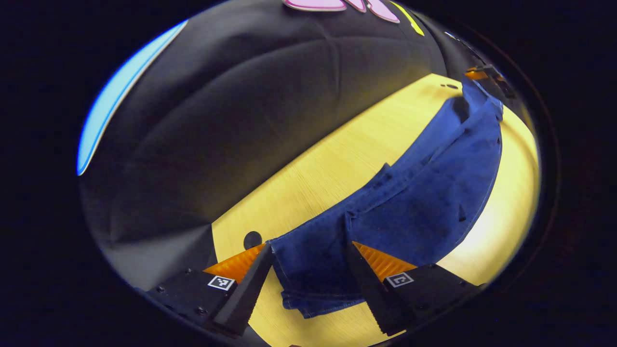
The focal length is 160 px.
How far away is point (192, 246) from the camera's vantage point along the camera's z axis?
0.951 feet

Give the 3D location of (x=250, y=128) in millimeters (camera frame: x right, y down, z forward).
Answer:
(-82, -77, 202)

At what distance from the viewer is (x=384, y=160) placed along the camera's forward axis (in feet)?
0.835

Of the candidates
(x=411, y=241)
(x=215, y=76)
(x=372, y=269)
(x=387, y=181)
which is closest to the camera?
(x=372, y=269)

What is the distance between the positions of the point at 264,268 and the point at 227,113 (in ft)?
0.661

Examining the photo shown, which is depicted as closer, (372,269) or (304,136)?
(372,269)

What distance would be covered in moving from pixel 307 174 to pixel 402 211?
19.3cm

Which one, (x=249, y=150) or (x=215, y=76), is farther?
(x=249, y=150)

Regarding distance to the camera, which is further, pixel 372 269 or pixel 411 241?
pixel 411 241

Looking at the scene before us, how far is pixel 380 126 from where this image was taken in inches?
12.11

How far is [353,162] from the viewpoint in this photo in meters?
0.282

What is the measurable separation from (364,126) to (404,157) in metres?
0.135

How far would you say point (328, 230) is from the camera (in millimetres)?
216

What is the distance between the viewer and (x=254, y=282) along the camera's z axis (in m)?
0.081

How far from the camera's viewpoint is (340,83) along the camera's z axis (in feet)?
0.715

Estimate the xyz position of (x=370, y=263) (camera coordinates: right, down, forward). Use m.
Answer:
(0.048, 0.077, 0.094)

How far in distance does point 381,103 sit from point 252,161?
0.371m

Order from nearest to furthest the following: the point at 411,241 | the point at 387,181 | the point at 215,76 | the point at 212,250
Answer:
the point at 215,76
the point at 411,241
the point at 387,181
the point at 212,250

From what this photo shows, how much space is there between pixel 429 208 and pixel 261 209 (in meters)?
0.303

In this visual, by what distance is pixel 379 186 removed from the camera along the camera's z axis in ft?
0.743

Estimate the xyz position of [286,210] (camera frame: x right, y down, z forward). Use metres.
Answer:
(-0.040, 0.073, 0.276)

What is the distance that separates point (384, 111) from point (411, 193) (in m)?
0.263

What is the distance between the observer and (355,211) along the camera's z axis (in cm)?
21.7
